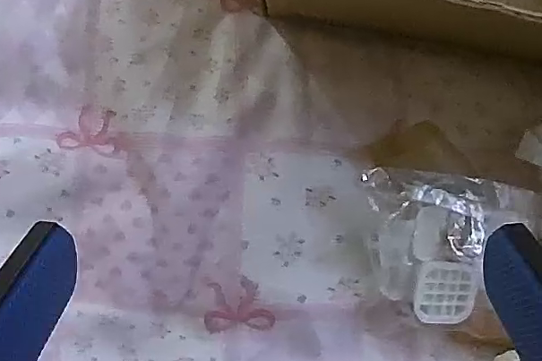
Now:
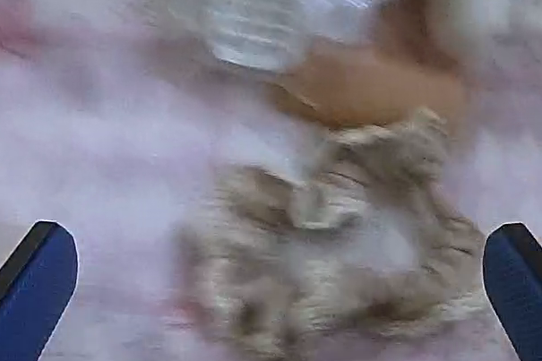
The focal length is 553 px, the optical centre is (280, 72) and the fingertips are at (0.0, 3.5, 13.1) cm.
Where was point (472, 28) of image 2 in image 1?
out of view
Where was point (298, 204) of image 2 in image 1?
out of view
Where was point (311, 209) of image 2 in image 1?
out of view
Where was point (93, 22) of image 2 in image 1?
[314, 299]
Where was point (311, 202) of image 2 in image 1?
out of view
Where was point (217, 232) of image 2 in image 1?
out of view
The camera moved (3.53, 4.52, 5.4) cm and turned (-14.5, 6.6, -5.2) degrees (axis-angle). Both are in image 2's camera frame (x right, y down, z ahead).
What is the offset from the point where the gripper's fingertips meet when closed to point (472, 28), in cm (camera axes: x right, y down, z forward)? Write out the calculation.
In image 1: out of view, so can't triangulate
Estimated depth ≈ 14.3 cm
Right of the camera ≈ 5.2 cm
Down from the camera ≈ -1.2 cm
Offset = (right, down, depth) - fingertips = (5.2, -1.2, 14.3) - (0.0, 3.5, 13.1) = (5.2, -4.7, 1.2) cm
Is that point where the fingertips would close? no
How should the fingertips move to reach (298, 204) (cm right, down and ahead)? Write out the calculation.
In image 1: out of view, so can't triangulate
Estimated depth ≈ 13.6 cm
Right of the camera = (x - centre x) · depth / focal length = (298 - 280) · 13.6 / 553 = 0.4 cm
Down from the camera = (y - centre y) · depth / focal length = (204 - 72) · 13.6 / 553 = 3.2 cm
Offset = (right, down, depth) - fingertips = (0.4, 3.2, 13.6) - (0.0, 3.5, 13.1) = (0.4, -0.3, 0.5) cm
Is that point where the fingertips would close? maybe
